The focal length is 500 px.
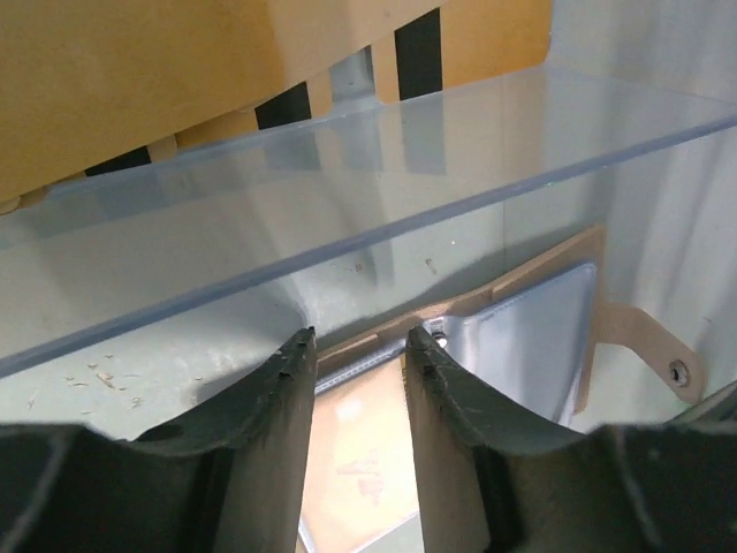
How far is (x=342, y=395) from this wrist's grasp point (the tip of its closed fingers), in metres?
0.024

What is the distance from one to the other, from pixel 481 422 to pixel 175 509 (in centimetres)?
4.8

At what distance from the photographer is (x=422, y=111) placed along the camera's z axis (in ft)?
0.429

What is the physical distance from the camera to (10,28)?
0.080 m

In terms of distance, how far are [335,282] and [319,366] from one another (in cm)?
2.8

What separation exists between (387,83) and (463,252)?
0.065 meters

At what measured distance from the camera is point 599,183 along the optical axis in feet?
0.599

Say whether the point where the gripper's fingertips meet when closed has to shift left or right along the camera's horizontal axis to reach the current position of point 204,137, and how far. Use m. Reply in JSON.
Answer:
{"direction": "left", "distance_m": 0.034}

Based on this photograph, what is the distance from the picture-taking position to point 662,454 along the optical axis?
0.033 meters

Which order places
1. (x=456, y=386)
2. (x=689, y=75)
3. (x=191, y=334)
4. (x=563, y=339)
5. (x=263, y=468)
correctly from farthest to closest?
1. (x=563, y=339)
2. (x=689, y=75)
3. (x=191, y=334)
4. (x=456, y=386)
5. (x=263, y=468)

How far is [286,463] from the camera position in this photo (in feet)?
0.319

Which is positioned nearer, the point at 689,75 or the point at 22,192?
the point at 22,192

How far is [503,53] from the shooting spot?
0.137 meters

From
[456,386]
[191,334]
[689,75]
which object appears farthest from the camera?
[689,75]

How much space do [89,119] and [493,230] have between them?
0.123 metres

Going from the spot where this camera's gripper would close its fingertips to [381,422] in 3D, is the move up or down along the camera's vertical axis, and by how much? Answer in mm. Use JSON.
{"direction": "down", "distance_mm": 33}

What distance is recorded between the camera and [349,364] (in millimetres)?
162

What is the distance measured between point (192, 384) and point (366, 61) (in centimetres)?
10.0

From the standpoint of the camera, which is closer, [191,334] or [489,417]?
[489,417]

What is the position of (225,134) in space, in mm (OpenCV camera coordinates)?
(-33, -33, 115)

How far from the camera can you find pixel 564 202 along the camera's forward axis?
0.179 metres

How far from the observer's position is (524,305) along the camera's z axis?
19.1 centimetres

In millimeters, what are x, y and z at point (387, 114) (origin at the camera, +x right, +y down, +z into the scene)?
(5, -42, 129)

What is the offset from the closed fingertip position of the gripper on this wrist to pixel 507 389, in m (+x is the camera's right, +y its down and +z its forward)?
(0.062, 0.028, 0.059)

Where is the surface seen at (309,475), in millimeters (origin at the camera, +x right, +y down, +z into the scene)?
(-21, 69, 170)

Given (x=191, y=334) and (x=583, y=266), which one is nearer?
(x=191, y=334)
